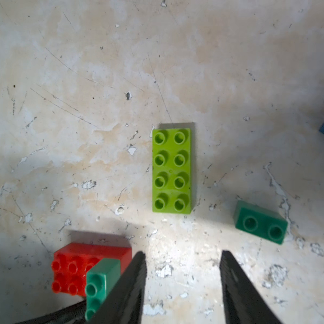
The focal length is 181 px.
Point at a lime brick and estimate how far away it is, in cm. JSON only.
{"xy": [171, 170], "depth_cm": 14.3}
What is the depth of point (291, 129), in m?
0.135
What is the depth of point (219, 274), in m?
0.145
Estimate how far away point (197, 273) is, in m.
0.148
